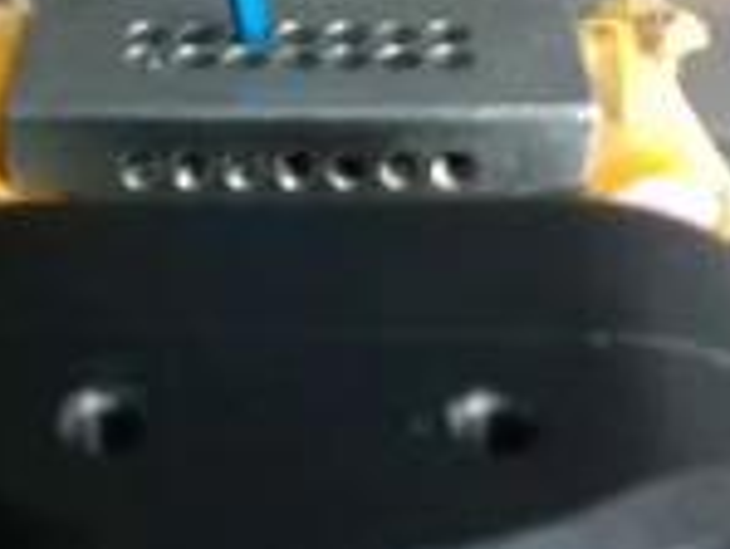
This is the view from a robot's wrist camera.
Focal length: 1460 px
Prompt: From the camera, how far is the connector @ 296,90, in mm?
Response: roughly 120 mm

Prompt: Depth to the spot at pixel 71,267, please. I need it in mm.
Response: roughly 86 mm

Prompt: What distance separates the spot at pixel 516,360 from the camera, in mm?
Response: roughly 80 mm

